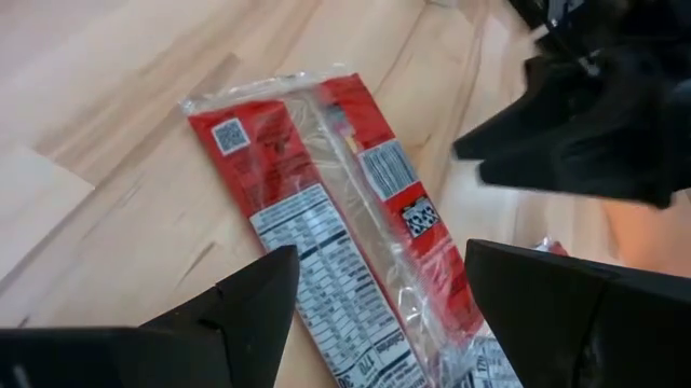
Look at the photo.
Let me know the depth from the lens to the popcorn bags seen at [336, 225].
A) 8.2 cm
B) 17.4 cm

B) 17.4 cm

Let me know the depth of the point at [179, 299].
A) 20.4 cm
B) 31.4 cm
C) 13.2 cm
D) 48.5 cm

C) 13.2 cm

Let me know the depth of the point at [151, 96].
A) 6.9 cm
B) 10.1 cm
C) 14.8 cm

C) 14.8 cm

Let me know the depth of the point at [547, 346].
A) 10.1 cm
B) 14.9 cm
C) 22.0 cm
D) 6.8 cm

D) 6.8 cm

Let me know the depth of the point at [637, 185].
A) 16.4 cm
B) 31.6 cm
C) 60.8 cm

A) 16.4 cm

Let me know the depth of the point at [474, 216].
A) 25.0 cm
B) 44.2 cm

A) 25.0 cm

